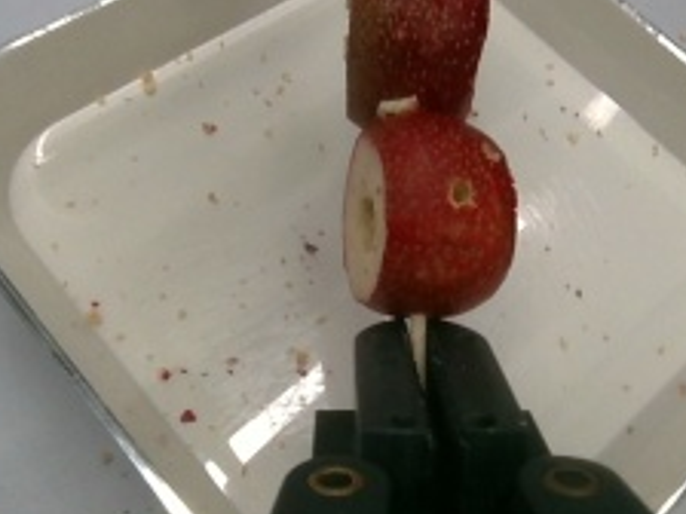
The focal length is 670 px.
need width of the red cored fruit at (430, 212)
A rough figure will do. Answer: 1 inch
